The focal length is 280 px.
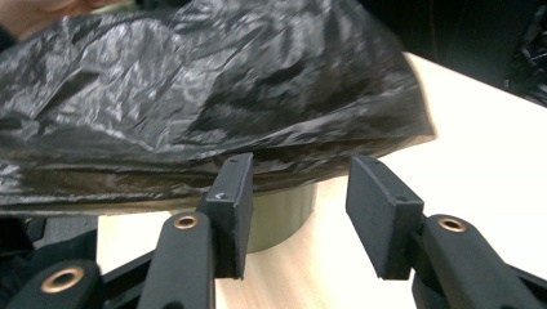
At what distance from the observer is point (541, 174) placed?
307mm

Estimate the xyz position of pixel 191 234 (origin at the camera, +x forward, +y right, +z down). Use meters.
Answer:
(0.062, -0.018, 0.018)

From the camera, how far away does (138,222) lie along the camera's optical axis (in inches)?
12.21

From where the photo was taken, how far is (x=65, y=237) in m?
1.122

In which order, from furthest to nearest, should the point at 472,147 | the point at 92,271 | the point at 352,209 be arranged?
the point at 472,147 → the point at 352,209 → the point at 92,271

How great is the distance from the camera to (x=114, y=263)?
275 mm

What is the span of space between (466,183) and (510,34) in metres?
1.419

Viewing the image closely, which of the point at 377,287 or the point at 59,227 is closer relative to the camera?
the point at 377,287

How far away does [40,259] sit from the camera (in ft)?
1.195

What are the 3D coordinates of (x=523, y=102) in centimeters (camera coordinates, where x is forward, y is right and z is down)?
(41.0, 36.8, -7.7)

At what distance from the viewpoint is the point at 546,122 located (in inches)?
14.60

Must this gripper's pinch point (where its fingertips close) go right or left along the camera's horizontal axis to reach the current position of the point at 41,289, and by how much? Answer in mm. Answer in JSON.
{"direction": "left", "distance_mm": 49}

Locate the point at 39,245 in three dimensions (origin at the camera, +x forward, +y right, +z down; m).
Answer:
(1.100, -0.924, 0.360)

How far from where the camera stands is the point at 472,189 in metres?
0.300

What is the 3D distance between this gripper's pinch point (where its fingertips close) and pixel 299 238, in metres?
0.182

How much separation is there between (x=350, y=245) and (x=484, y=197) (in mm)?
156

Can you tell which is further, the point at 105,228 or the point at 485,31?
the point at 485,31

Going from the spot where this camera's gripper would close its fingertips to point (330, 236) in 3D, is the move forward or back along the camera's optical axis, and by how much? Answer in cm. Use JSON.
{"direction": "forward", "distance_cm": 16.3}

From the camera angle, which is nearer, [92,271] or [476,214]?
[92,271]

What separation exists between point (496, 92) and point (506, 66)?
48.92 inches

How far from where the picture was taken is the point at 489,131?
0.368 m

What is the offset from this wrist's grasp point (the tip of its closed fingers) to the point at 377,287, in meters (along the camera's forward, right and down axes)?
(0.121, 0.078, 0.105)

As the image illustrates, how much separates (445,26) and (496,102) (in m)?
1.294

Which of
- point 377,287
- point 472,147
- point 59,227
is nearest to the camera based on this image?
point 377,287

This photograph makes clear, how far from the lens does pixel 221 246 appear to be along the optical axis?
2.84 inches

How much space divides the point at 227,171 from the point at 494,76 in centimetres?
178.1

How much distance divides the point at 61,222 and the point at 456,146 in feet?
4.709
